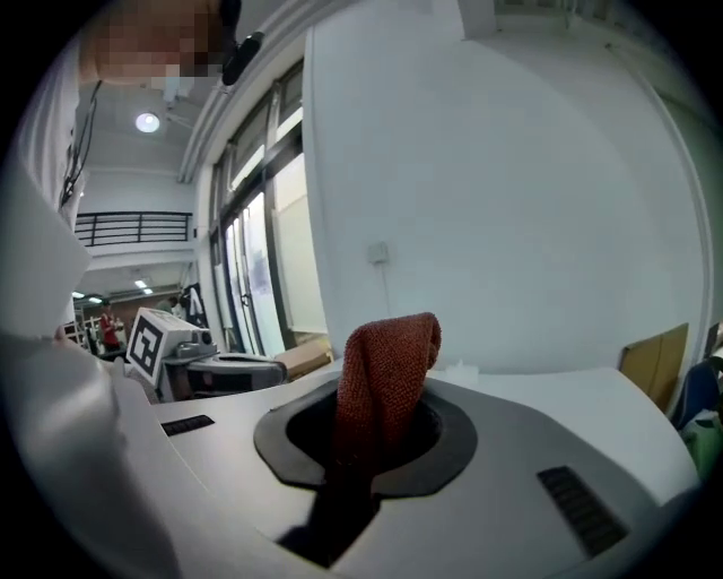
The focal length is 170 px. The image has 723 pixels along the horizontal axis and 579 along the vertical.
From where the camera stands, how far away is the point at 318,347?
90.7cm

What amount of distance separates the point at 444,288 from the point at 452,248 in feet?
0.529

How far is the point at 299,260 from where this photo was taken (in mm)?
1550

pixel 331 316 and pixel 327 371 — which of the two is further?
pixel 331 316

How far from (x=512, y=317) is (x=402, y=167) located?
2.479 ft

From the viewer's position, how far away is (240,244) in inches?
85.69

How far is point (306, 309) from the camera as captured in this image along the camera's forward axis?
5.184 feet

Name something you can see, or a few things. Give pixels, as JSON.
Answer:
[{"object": "cloth", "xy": [384, 380]}]

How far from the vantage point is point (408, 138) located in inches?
24.36

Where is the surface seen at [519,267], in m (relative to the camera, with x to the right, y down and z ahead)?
(0.544, -0.073, 0.493)

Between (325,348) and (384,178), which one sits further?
(325,348)

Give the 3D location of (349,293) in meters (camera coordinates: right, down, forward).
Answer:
(-0.093, 0.029, 0.865)

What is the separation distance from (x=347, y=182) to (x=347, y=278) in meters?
0.502

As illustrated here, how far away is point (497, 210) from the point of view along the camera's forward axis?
0.507 m

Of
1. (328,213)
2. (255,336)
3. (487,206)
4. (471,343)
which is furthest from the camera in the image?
(255,336)

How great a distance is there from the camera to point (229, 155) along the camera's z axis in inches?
94.93

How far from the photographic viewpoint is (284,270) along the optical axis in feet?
5.600

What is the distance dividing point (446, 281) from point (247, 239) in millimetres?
2548
